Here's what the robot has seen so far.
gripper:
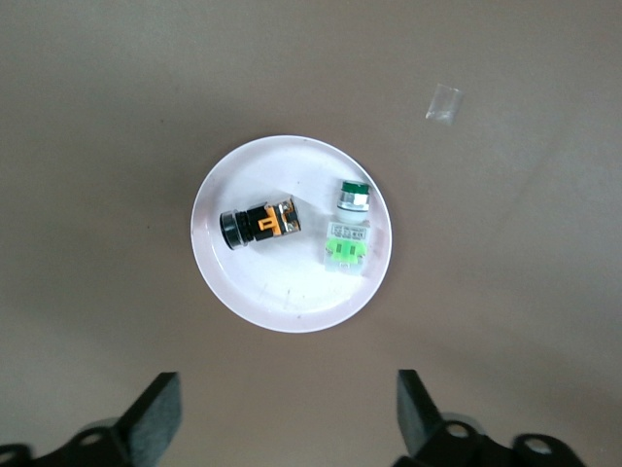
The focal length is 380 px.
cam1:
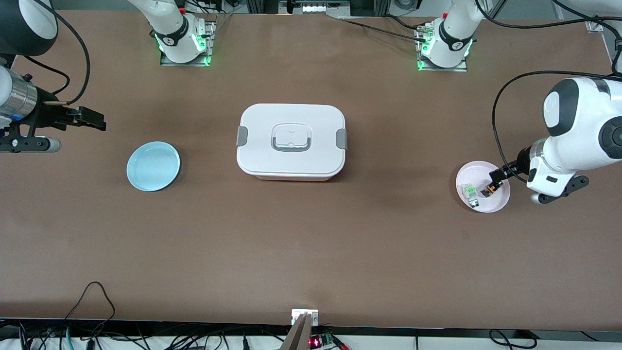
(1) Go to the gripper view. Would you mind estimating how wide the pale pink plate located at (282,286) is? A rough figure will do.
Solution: 19 centimeters
